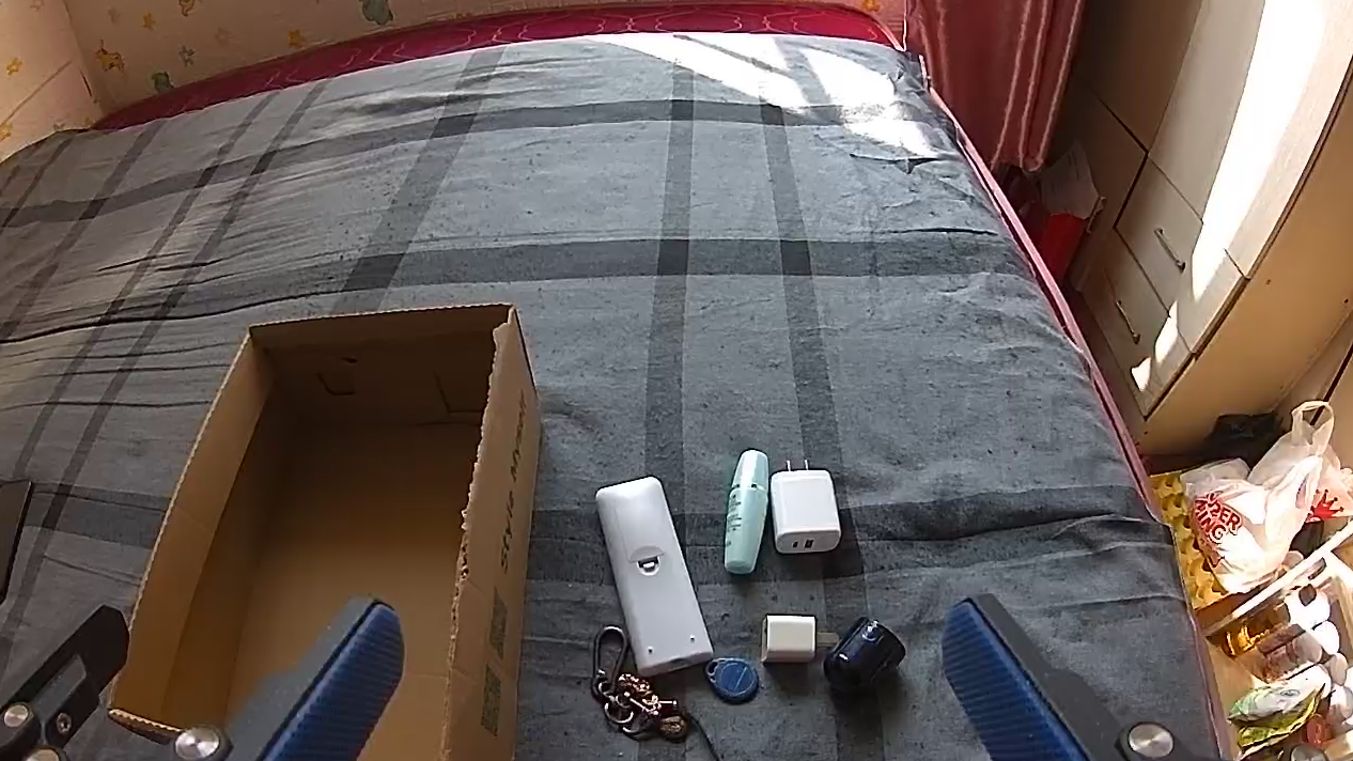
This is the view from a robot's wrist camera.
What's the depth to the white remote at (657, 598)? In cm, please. 39.5
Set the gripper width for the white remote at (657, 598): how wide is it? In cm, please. 4.6
